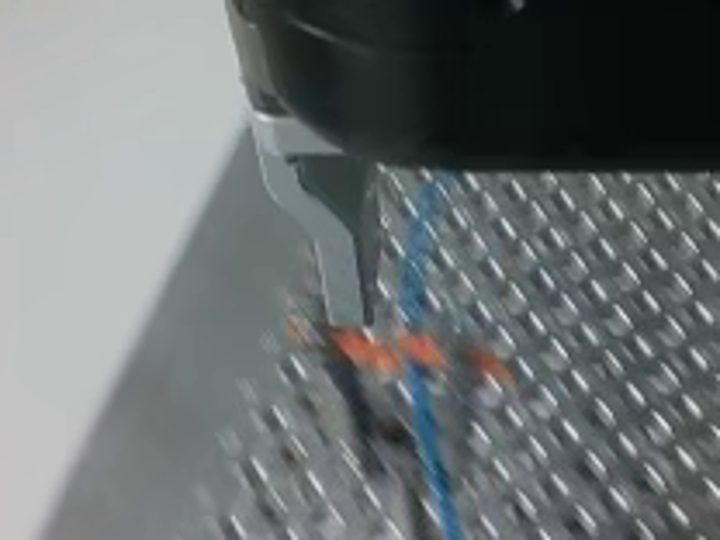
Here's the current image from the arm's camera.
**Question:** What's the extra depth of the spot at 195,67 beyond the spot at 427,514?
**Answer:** 139 mm

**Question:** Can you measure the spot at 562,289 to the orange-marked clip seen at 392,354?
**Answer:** 69 mm

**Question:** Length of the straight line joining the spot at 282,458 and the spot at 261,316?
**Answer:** 59 mm

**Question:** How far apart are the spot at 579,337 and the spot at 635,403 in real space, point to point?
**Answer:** 32 mm

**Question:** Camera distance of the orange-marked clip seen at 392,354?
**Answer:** 385 mm

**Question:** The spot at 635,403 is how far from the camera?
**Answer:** 364 mm

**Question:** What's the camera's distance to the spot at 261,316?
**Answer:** 400 mm

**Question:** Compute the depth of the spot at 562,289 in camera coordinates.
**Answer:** 394 mm

